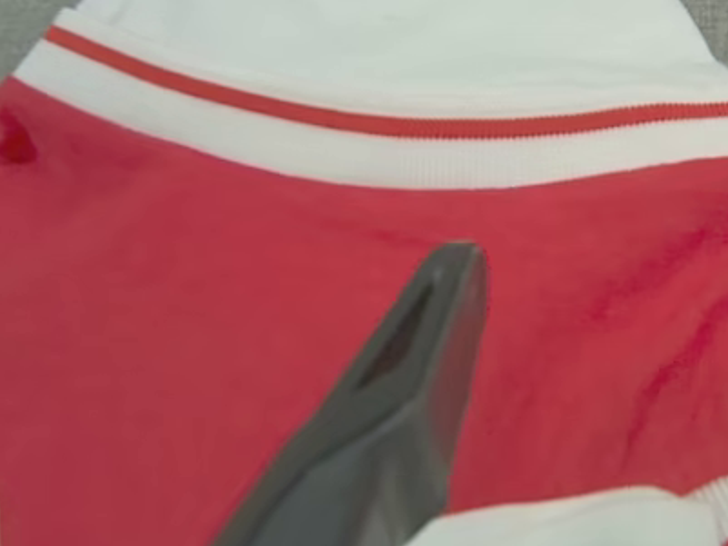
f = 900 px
**Question:** how far away is pixel <492, 530> from the camera in this shot
(in centimeters) Tell me briefly.
**Answer:** The camera is separated from pixel <492, 530> by 13.1 centimetres.

**Question:** I want to know how far pixel <492, 271> is from the camera. (in centimeters) Tell me briefly.
**Answer:** Pixel <492, 271> is at a depth of 15.5 centimetres.

**Question:** please estimate depth for pixel <641, 321>
(in centimeters) Use a full sentence.
**Answer:** The distance from the camera to pixel <641, 321> comes out to 14.6 centimetres.

**Question:** Pixel <598, 296> or pixel <378, 381>, farther from camera? Use a full sentence.
**Answer:** As for pixel <598, 296> and pixel <378, 381>, the farther away is pixel <598, 296>.

